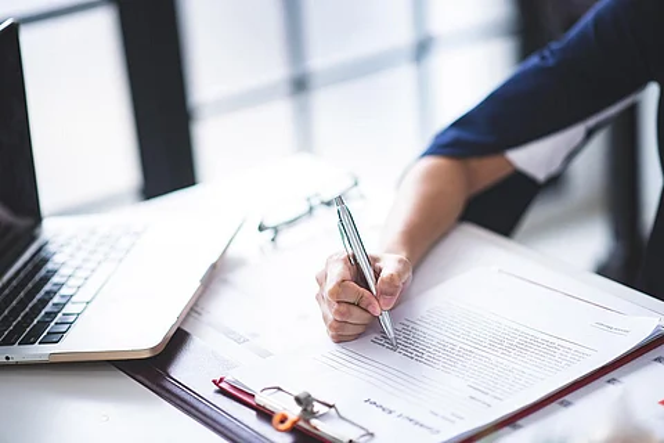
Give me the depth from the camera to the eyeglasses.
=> 1.78 meters
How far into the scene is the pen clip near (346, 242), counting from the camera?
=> 1.53 meters
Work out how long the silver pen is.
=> 0.14 meters
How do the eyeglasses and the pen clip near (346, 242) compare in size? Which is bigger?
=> the eyeglasses
